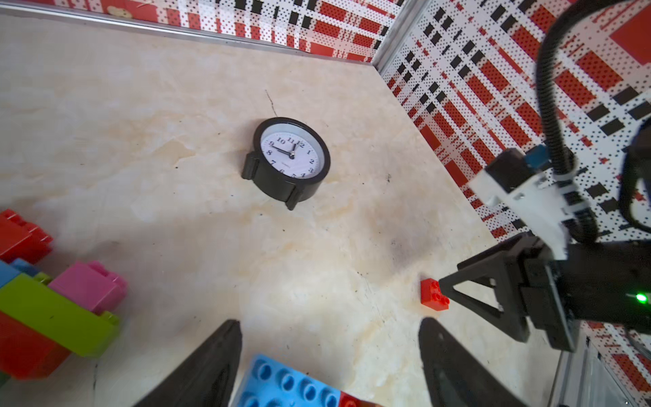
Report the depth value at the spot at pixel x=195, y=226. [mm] It's about 238 mm away.
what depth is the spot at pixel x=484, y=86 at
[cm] About 51.3 cm from the camera.
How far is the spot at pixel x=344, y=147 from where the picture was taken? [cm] Its depth is about 40.8 cm.
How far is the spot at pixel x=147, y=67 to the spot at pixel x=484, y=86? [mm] Close to 630 mm.
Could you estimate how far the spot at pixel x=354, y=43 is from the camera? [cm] About 59.4 cm.
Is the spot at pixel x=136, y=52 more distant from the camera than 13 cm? Yes.
